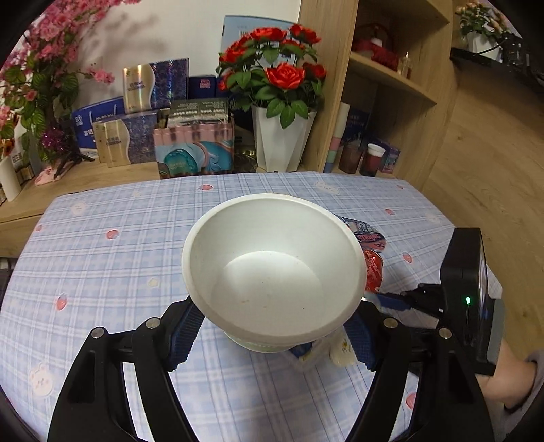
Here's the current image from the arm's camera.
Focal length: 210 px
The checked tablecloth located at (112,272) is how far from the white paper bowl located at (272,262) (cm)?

26.6 centimeters

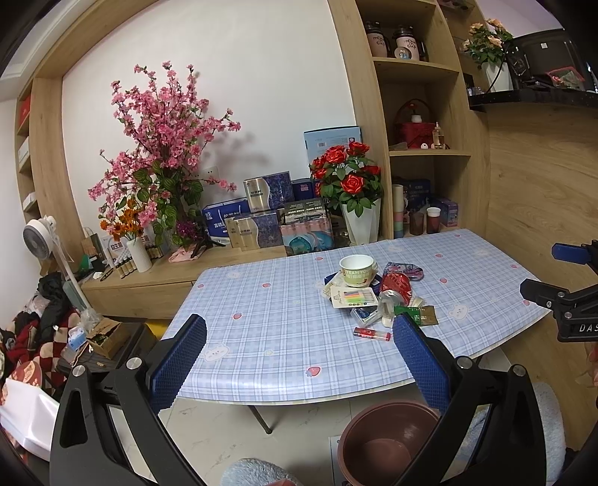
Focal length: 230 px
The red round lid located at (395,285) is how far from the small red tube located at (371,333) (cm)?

15.7 centimeters

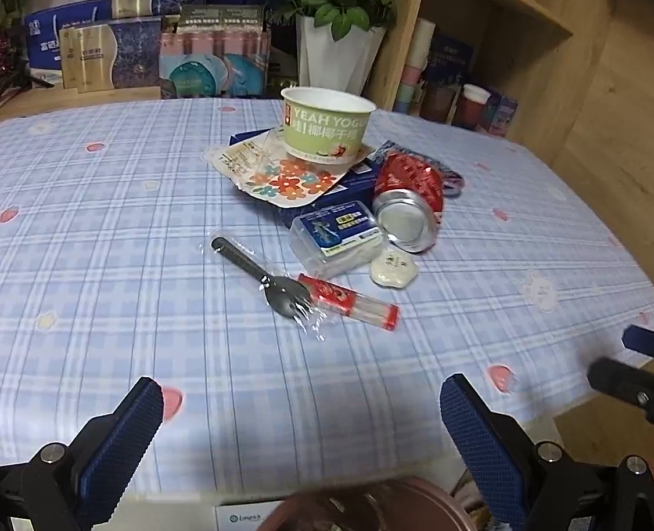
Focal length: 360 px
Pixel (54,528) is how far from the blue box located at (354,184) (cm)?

33.4 centimeters

